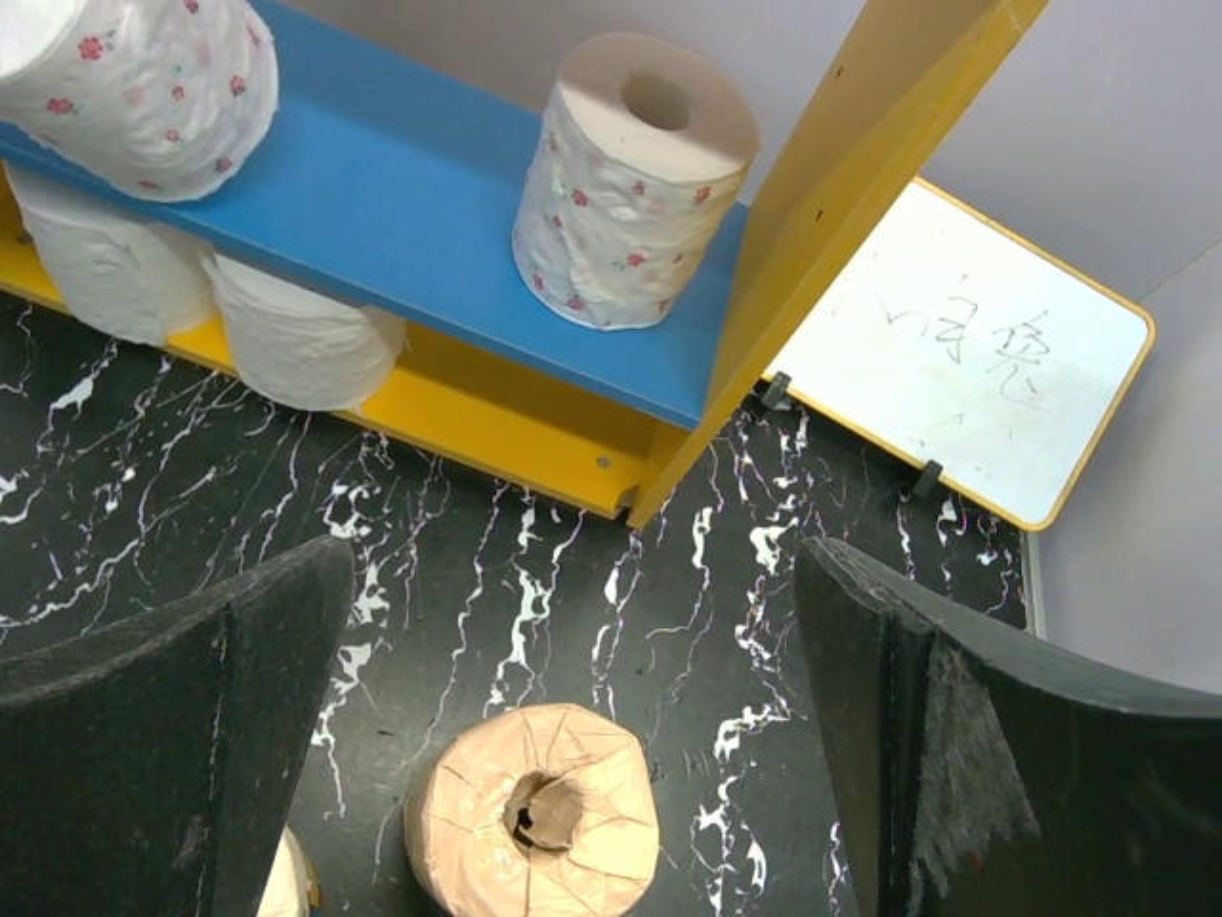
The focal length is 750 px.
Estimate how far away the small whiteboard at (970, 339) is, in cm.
62.8
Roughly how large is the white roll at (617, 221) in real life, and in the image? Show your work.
Real size ≈ 15.2 cm
Endpoints: (581, 324), (680, 49)
Size in the image = √((680 - 581)² + (324 - 49)²) = 292 px
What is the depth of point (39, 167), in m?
0.385
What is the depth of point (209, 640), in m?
0.094
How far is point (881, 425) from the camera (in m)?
0.622
